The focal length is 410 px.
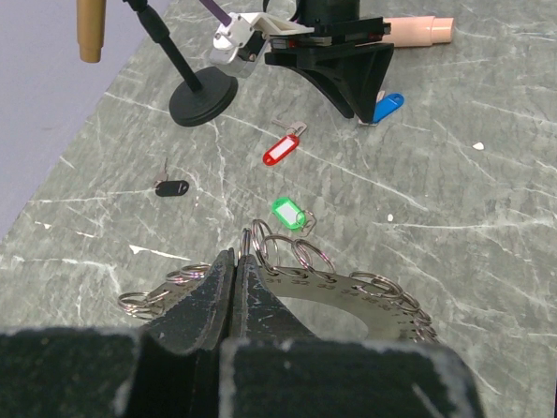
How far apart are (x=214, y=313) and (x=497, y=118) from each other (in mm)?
394

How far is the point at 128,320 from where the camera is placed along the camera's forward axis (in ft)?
1.403

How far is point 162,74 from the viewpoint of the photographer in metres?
0.691

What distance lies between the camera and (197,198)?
49.2 cm

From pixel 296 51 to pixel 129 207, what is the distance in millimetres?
310

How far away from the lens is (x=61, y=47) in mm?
662

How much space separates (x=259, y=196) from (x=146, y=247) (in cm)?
15.2

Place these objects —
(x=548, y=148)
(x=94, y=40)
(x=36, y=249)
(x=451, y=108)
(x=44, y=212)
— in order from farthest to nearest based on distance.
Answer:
(x=44, y=212) > (x=36, y=249) > (x=94, y=40) > (x=451, y=108) > (x=548, y=148)

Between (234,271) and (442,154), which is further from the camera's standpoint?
(442,154)

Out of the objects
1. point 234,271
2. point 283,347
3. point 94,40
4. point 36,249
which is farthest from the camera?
point 36,249

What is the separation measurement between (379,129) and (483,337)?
232mm

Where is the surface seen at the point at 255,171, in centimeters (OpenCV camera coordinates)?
(-2.8, -4.3, 47.8)

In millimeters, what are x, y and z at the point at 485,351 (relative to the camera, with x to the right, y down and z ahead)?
(147, 102, 294)

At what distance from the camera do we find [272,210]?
1.420 ft

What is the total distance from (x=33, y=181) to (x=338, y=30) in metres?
0.560

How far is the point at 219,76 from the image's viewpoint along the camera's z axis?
0.590 meters

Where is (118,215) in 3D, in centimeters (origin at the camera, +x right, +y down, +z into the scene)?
(-21.5, 0.8, 53.1)

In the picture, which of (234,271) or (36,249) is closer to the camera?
(234,271)

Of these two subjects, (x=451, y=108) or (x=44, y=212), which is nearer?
(x=451, y=108)

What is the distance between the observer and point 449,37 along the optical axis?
0.460 meters

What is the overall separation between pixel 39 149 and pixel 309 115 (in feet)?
1.519

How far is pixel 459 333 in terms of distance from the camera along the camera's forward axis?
306 mm

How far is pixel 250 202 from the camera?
0.454 m
